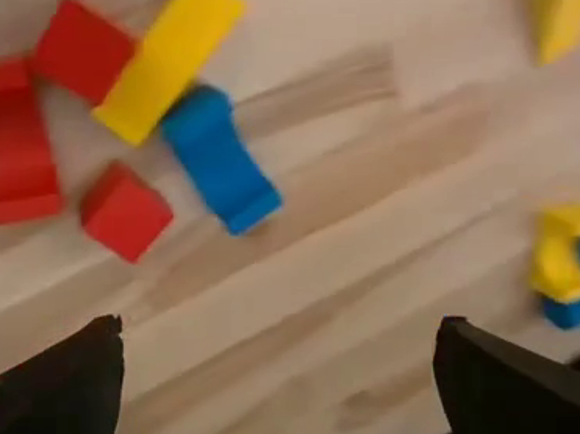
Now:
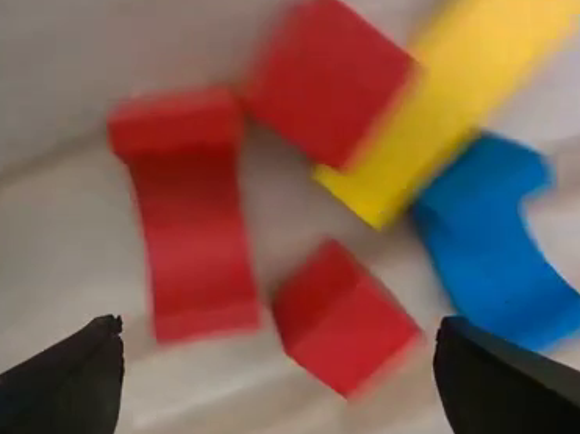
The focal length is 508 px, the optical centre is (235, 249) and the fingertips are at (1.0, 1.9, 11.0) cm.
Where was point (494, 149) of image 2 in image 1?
[207, 95]
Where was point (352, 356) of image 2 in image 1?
[130, 232]
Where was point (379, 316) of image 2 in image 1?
[151, 209]
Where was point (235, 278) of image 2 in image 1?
[44, 178]
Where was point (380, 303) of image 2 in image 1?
[153, 201]
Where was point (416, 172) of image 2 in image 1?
[158, 111]
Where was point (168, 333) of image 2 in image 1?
out of view
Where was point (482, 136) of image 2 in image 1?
[202, 88]
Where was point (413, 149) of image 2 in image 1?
[152, 95]
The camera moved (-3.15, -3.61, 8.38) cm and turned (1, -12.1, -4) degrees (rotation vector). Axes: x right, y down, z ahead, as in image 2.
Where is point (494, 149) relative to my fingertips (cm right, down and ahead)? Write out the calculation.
Match in image 1: (207, 95)
Lens distortion: small
With the camera's turn undone = (207, 95) rotated by (-1, 12.1, 4) degrees = (325, 105)
Parallax in x = 325 - 494 = -169 px
Pixels from centre = 325 - 235 = 90 px
Depth = (focal length · move right - pixels from centre · move ahead) / parallax = (508 · (-3.15) - 90 · 8.38) / (-169) = (-1600.2 - 754.2) / (-169) = -2354.4 / (-169) = 13.9 cm
Right of the camera = (x - centre x) · depth / focal length = (494 - 235) · 13.9 / 508 = 7.1 cm
Down from the camera = (y - centre y) · depth / focal length = (149 - 249) · 13.9 / 508 = -2.7 cm
Offset = (right, down, depth) - fingertips = (7.1, -2.7, 13.9) - (1.0, 1.9, 11.0) = (6.1, -4.6, 2.9) cm
Between the fingers? no
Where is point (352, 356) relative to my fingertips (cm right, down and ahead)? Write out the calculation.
Match in image 1: (130, 232)
Lens distortion: small
With the camera's turn undone = (130, 232) rotated by (-1, 12.1, 4) degrees = (240, 238)
Parallax in y = 238 - 356 = -118 px
Pixels from centre = 238 - 249 = -11 px
Depth = (focal length · move down - pixels from centre · move ahead) / parallax = (508 · (-3.61) - (-11) · 8.38) / (-118) = (-1833.88 - (-92.18)) / (-118) = -1741.7 / (-118) = 14.8 cm
Right of the camera = (x - centre x) · depth / focal length = (352 - 235) · 14.8 / 508 = 3.4 cm
Down from the camera = (y - centre y) · depth / focal length = (356 - 249) · 14.8 / 508 = 3.1 cm
Offset = (right, down, depth) - fingertips = (3.4, 3.1, 14.8) - (1.0, 1.9, 11.0) = (2.4, 1.2, 3.8) cm
Between the fingers? no
